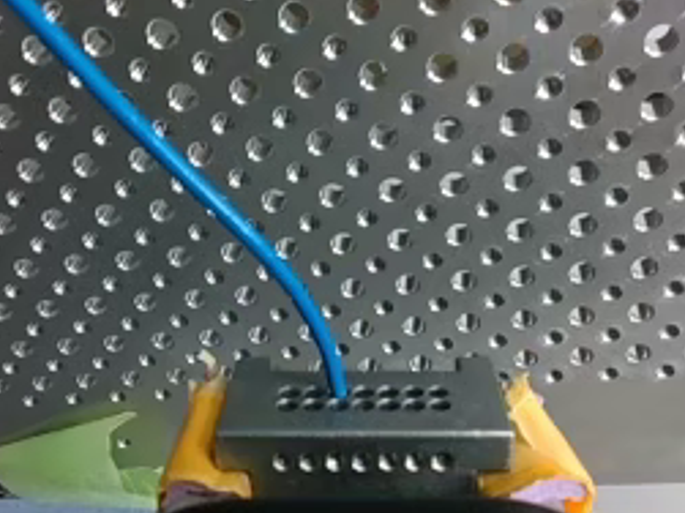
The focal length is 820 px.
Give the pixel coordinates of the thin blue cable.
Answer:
(181, 176)

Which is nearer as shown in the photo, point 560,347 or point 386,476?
point 386,476

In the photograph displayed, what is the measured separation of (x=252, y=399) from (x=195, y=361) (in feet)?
0.709

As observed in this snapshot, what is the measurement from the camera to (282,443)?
112 mm

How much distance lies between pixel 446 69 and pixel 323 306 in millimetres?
102

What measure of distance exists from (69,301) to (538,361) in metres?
0.180

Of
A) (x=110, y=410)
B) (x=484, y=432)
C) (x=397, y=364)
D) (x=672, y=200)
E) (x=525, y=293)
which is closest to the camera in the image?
(x=484, y=432)

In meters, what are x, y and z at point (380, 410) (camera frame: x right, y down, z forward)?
(0.005, 0.022, 0.117)

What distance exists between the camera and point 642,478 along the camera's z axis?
1.127ft

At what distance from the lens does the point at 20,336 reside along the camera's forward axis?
0.330m

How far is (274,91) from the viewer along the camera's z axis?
0.252 meters

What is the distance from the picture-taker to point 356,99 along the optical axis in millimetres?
251

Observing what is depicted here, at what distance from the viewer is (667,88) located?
238 mm

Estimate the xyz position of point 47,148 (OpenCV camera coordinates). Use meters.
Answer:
(-0.097, -0.035, 0.275)

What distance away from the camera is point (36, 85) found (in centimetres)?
26.0

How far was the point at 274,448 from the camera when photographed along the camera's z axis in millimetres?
112

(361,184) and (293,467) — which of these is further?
(361,184)

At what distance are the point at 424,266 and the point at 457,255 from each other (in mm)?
12
